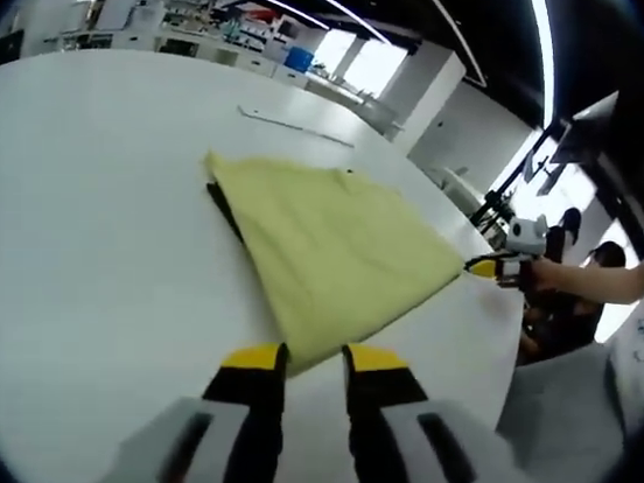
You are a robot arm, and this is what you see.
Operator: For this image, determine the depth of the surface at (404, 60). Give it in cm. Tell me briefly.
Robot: Relative to the camera, the surface at (404, 60) sits at a depth of 418.7 centimetres.
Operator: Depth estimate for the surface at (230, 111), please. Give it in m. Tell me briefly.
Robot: The distance between the lens and the surface at (230, 111) is 0.375 metres.
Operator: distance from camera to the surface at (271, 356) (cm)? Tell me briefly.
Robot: The surface at (271, 356) appears at a camera distance of 9.8 centimetres.
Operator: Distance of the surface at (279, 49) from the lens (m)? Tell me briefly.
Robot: Along the camera's viewing axis, the surface at (279, 49) is 2.156 metres out.
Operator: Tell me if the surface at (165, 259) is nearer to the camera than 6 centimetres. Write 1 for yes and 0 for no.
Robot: 0
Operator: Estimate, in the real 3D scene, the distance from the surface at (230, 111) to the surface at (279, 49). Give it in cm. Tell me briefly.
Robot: A string stretched from the surface at (230, 111) to the surface at (279, 49) would measure 267.5 centimetres.
